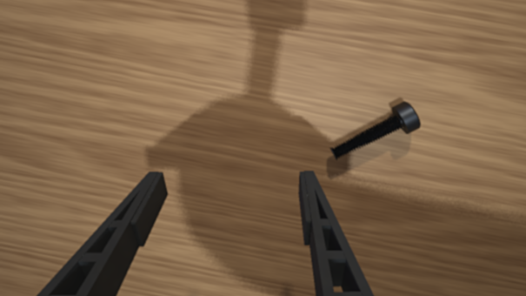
The bolt seen at (399, 120): nearer than 60 millimetres to the end effector's fingertips?

no

Am I, at my fingertips, closer than 90 millimetres to pixel (458, 0)?

no

